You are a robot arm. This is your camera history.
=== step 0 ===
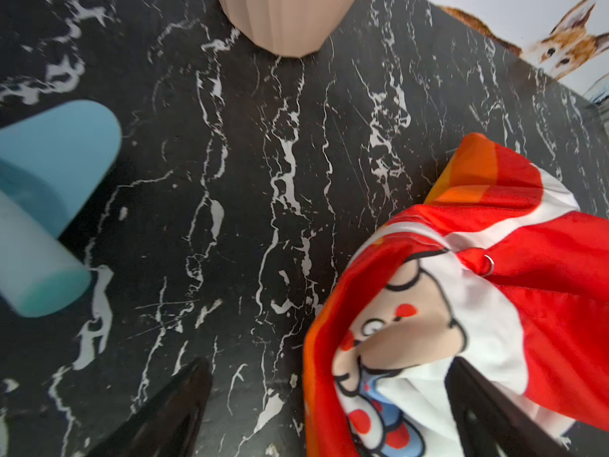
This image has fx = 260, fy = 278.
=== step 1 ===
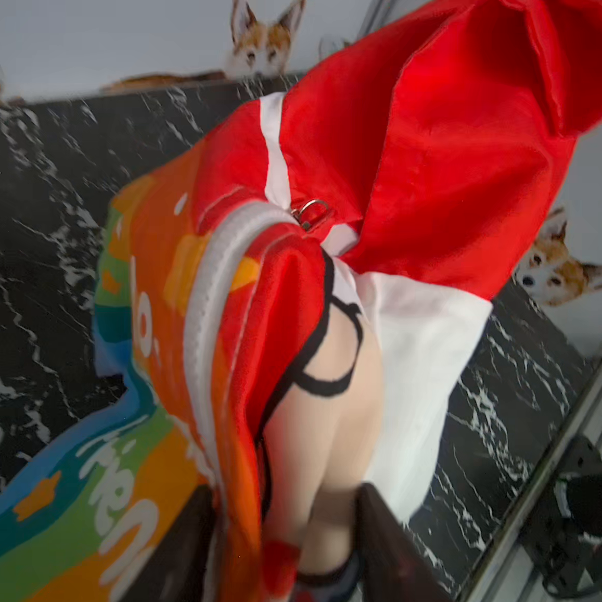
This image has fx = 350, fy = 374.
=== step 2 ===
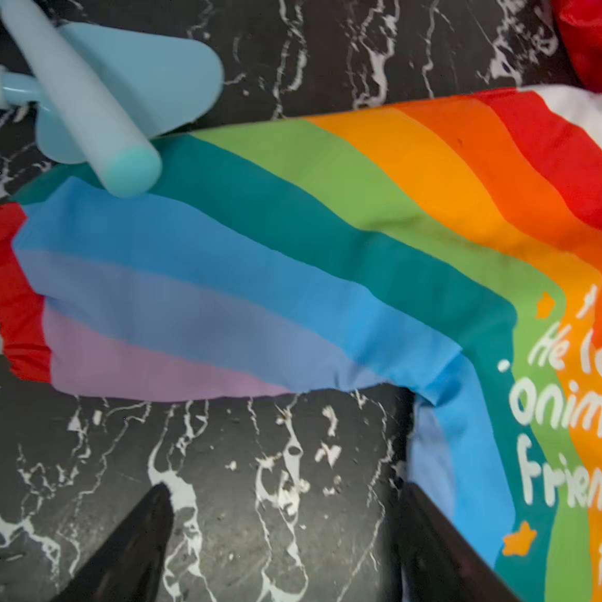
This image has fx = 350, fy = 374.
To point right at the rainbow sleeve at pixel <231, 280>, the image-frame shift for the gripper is up.
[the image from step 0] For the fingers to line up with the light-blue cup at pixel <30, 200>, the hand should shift 16.2 centimetres to the left.
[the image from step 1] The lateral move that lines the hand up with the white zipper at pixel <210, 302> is 1.9 centimetres to the left.
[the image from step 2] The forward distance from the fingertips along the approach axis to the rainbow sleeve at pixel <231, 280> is 9.3 centimetres.
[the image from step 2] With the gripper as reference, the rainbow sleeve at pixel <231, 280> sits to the left.
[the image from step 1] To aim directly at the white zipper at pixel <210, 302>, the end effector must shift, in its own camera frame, up.
